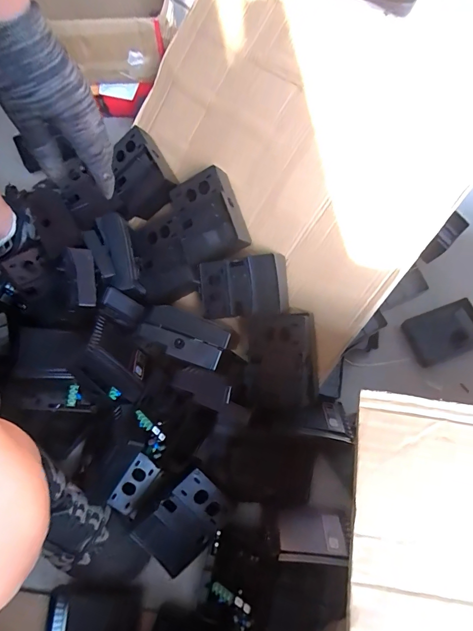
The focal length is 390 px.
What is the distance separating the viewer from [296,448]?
59.2 cm

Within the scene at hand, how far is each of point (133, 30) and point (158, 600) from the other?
37.79 inches

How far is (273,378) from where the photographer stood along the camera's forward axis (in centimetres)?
54.4

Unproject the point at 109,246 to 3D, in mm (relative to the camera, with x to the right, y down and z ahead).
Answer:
(-191, -103, 581)

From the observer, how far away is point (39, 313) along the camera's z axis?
63.1cm

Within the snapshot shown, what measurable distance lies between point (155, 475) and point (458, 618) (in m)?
0.414

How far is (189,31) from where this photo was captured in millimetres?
675

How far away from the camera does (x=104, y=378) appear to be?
1.832 feet

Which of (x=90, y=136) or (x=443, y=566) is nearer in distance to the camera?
(x=443, y=566)

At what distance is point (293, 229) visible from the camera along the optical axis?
0.567 metres

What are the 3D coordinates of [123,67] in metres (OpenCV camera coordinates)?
(-0.232, -0.506, 0.796)

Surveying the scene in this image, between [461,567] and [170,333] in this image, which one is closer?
[461,567]

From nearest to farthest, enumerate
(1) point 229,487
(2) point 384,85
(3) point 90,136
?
1. (3) point 90,136
2. (1) point 229,487
3. (2) point 384,85

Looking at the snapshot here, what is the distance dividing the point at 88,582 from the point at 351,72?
102.7cm

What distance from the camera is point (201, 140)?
2.235 feet

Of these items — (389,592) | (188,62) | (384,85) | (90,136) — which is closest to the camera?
(389,592)

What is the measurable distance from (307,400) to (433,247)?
1.104 ft

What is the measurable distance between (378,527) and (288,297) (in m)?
0.358

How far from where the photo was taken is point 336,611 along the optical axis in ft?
1.612

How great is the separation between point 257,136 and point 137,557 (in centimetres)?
64.8

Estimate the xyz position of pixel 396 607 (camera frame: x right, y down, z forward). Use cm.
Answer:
(10.5, 19.3, 25.1)

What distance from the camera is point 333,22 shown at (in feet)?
2.095

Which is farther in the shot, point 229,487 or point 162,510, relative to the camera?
point 229,487
